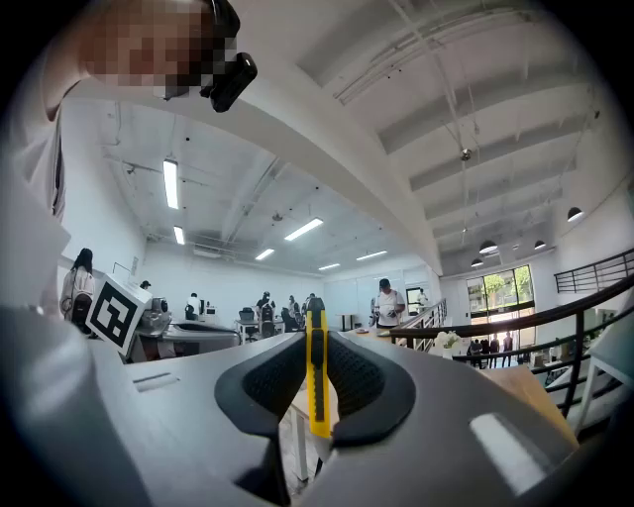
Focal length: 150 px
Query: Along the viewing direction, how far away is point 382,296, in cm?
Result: 262.5 cm
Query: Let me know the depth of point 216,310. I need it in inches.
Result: 161.5 in
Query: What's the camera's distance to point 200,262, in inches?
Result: 184.2 in
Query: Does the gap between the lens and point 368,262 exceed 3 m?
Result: yes
